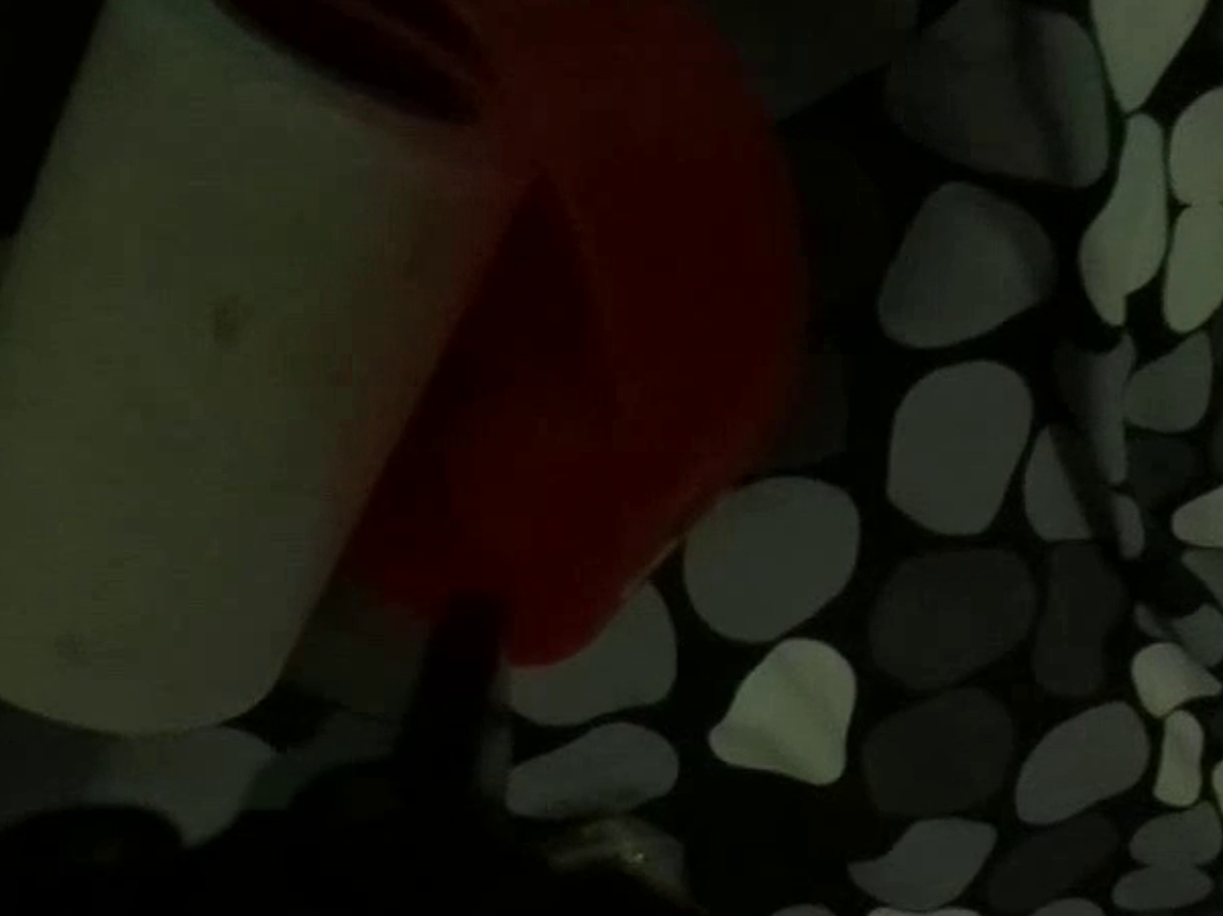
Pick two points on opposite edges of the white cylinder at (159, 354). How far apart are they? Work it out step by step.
Physical size: about 5.5 cm
Edge pixels: (5, 277), (382, 465)
Apparent size = sqrt((382 - 5)^2 + (465 - 277)^2) = 421 px
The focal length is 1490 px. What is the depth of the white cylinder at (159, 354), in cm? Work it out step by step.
Distance from the camera = focal length * physical size / apparent size = 1490 * 5.5 / 421 = 19.5 cm
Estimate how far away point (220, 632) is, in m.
0.210
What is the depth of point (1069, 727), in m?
0.388
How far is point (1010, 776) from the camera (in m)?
0.386
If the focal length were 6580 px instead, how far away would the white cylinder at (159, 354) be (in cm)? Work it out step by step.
Distance from the camera = focal length * physical size / apparent size = 6580 * 5.5 / 421 = 86.0 cm
